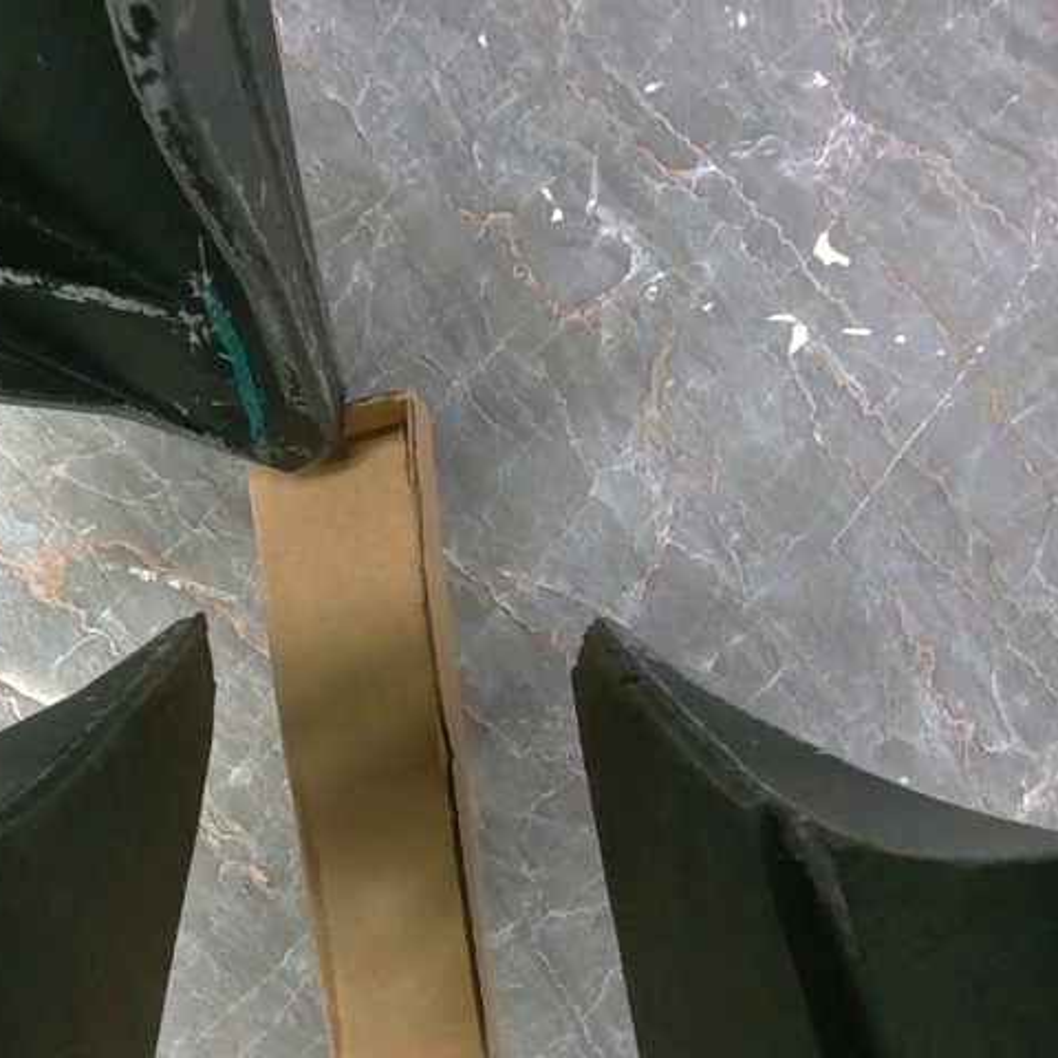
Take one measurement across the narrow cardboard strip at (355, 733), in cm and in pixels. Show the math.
Real size ≈ 2.8 cm
Edges: (283, 742), (461, 722)
Size in pixels = √((461 − 283)² + (742 − 722)²) = 179 px
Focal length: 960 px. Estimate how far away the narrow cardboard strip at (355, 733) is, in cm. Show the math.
Distance from the camera = focal length × real size ÷ size in pixels = 960 × 2.8 ÷ 179 = 15.0 cm
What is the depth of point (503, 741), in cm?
23.6
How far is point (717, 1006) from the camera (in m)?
0.09
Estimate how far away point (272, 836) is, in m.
0.23
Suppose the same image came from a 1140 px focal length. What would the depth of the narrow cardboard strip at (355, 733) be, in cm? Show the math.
Distance from the camera = focal length × real size ÷ size in pixels = 1140 × 2.8 ÷ 179 = 17.8 cm
